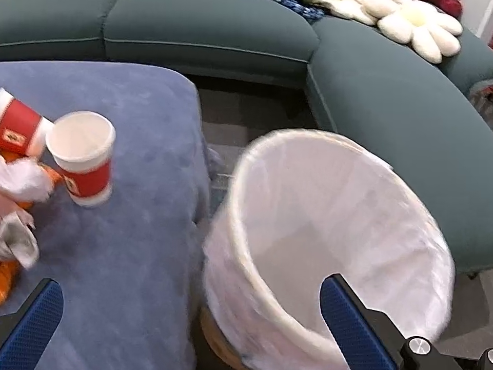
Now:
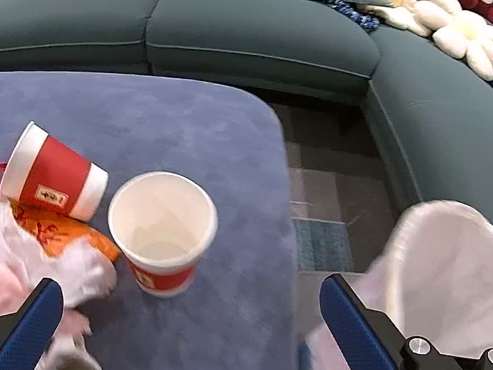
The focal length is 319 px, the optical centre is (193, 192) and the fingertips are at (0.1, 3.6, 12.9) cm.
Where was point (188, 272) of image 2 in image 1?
[102, 179]
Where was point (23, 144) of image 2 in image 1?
out of view
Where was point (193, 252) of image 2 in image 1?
[96, 152]
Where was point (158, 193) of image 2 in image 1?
[83, 126]
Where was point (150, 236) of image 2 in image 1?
[74, 152]
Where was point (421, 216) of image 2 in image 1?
[282, 137]
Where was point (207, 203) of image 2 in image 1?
[109, 126]
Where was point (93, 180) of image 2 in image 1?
[43, 127]
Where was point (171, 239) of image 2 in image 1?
[86, 151]
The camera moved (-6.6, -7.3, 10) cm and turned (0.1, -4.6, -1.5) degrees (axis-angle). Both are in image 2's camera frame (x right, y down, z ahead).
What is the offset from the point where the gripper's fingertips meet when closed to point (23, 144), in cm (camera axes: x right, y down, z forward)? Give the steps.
Same point in image 1: out of view, so can't triangulate
Depth by eye ~ 23.0 cm
Right of the camera ~ -13.7 cm
Down from the camera ~ -3.9 cm
From the fingertips = (right, down, depth) - fingertips = (-13.7, -3.9, 23.0) - (0.1, 3.6, 12.9) = (-13.8, -7.5, 10.1) cm
Between the fingers? no
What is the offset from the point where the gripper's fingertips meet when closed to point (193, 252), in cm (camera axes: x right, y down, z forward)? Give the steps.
Same point in image 1: (96, 152)
Lens distortion: small
With the camera's turn undone = (96, 152) rotated by (-0.1, 4.6, 1.5) degrees = (124, 151)
Shift in y = 151 - 252 = -101 px
Pixels from centre = 151 - 192 = -41 px
Depth = (focal length * move down - pixels from centre * move ahead) / shift = (319 * (-7.3) - (-41) * 10) / (-101) = (-2328.7 - (-410)) / (-101) = -1918.7 / (-101) = 19.0 cm
Right of the camera = (x - centre x) * depth / focal length = (193 - 193) * 19.0 / 319 = 0.0 cm
Down from the camera = (y - centre y) * depth / focal length = (252 - 192) * 19.0 / 319 = 3.6 cm
From the fingertips = (right, down, depth) - fingertips = (0.0, 3.6, 19.0) - (0.1, 3.6, 12.9) = (-0.1, 0.0, 6.1) cm
Between the fingers? no
